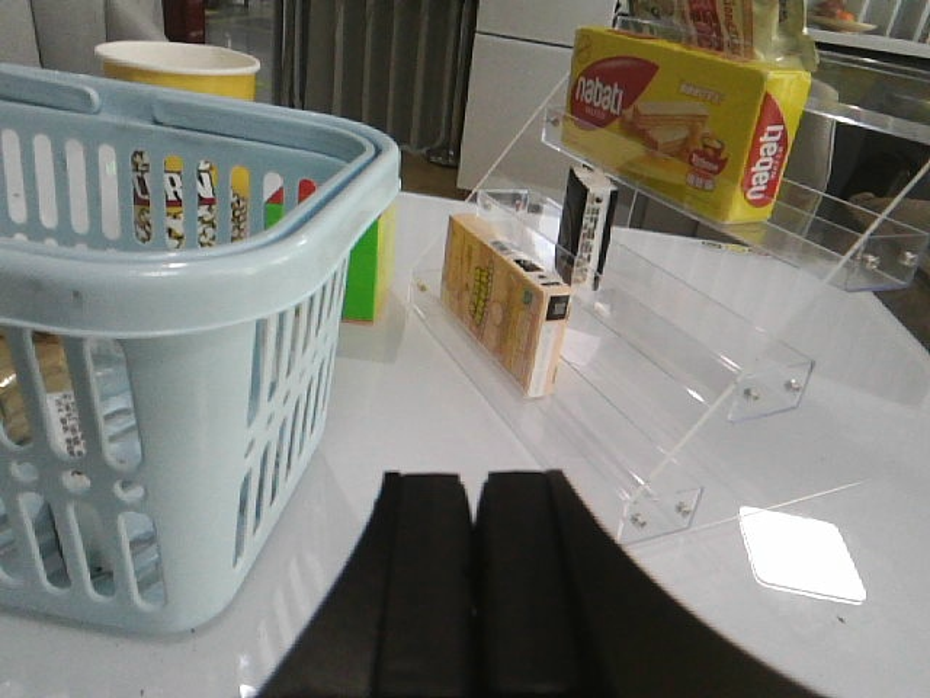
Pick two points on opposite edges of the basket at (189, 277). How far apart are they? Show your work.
Actual span ≈ 26.7 cm
Edges: (117, 630), (205, 94)
Apparent span = sqrt((205 - 117)^2 + (630 - 94)^2) = 543 px
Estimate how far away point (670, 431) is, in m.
0.504
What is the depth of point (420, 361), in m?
0.548
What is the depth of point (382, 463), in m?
0.434
